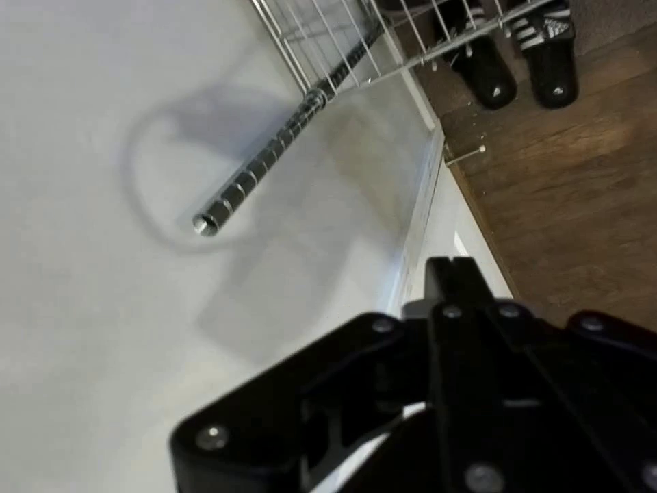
1. does pixel <49, 466> sit closer to the lens than pixel <323, 139> does
Return a boolean.
True
2. I want to know how far pixel <315, 290> is from pixel <49, 466>.
~12.4 inches.
3. how far away is pixel <619, 40> from the camera in this shot
~40.3 inches.
4. please estimate depth for pixel <259, 126>
~22.4 inches.
5. Find the distance between pixel <431, 142> and pixel <323, 139>.
~19.7 inches.
6. Which is farther from the spot the photo was taken from, pixel <431, 142> or pixel <615, 398>?
Pixel <431, 142>.
